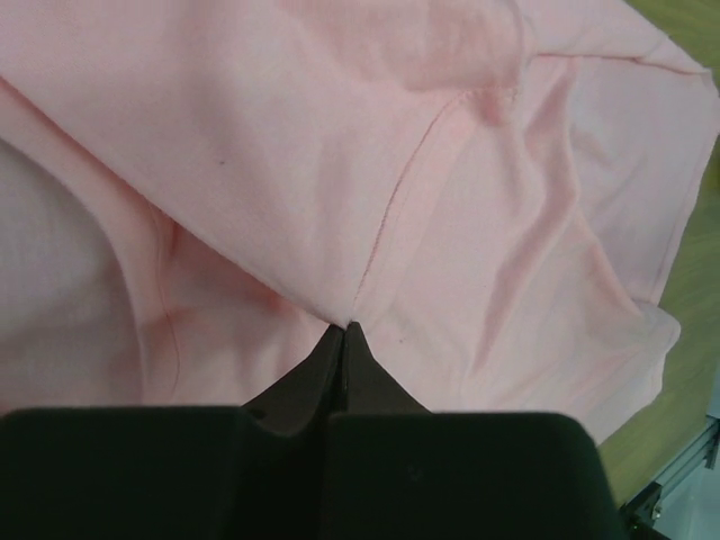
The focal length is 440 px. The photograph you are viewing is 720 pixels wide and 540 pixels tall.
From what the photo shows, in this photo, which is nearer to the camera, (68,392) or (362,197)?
(68,392)

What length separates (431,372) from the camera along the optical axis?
0.249 meters

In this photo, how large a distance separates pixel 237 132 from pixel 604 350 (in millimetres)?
363

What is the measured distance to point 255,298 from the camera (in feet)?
0.567

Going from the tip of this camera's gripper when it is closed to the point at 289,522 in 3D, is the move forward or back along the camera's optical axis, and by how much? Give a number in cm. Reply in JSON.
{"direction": "back", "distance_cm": 9.2}

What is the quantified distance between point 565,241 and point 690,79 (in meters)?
0.215

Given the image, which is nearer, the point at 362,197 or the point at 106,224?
the point at 106,224

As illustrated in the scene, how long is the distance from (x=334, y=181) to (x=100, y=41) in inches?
3.51

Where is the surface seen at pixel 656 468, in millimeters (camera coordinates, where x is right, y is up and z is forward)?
(390, -256, 579)

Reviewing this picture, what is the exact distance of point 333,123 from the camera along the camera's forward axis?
17.4 cm

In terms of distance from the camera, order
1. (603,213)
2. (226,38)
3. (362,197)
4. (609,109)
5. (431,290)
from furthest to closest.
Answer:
(603,213) → (609,109) → (431,290) → (362,197) → (226,38)

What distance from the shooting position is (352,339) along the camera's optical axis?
124mm

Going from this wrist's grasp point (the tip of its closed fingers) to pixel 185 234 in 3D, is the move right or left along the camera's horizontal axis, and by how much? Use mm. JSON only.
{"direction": "left", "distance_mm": 56}

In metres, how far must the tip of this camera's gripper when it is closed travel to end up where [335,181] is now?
0.063

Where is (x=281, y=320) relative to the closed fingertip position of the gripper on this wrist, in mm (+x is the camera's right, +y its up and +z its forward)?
(-28, -2, 31)

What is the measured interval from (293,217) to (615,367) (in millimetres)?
367

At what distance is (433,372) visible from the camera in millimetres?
251

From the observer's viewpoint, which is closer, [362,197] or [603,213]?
[362,197]

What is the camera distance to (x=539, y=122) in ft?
0.833

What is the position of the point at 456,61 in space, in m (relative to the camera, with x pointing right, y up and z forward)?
(0.042, 0.097, 0.197)

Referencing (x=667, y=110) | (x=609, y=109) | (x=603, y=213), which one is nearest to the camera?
(x=609, y=109)

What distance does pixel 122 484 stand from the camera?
0.031 meters

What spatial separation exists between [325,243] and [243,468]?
0.488 ft

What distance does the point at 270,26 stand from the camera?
0.488 feet

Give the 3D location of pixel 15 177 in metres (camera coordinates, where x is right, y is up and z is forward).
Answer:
(-0.097, 0.028, 0.121)

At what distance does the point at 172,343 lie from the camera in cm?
15.8

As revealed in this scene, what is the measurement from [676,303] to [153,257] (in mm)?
530
